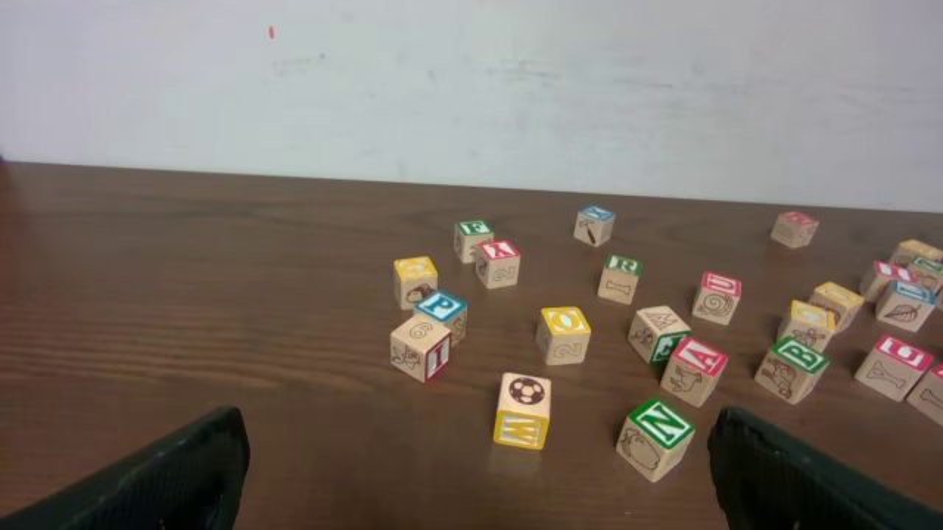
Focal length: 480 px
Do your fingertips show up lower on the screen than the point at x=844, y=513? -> no
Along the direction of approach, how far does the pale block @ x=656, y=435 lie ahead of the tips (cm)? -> 12.5 centimetres
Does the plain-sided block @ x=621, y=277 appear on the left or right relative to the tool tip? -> right
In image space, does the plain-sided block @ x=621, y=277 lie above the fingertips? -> yes
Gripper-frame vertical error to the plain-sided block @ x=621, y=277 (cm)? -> 11.8 centimetres down
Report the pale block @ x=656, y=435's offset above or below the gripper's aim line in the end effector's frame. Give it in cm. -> 12.9 centimetres down
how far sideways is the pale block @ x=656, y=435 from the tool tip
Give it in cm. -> 10.1 centimetres to the right
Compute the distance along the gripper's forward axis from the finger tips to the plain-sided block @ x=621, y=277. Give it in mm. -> 294 millimetres
